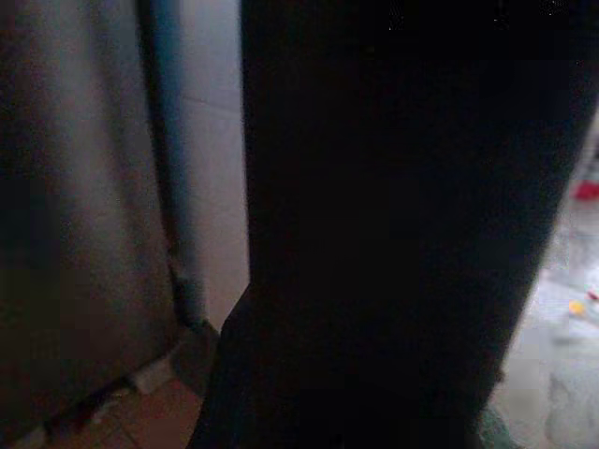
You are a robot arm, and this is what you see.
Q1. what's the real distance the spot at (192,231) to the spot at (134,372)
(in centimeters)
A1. About 40.6 centimeters.

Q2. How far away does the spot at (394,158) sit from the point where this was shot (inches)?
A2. That's 1.9 inches.

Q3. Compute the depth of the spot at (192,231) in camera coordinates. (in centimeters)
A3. About 86.7 centimeters from the camera.

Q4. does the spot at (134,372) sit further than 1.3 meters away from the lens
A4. No

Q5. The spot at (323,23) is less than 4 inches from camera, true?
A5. Yes

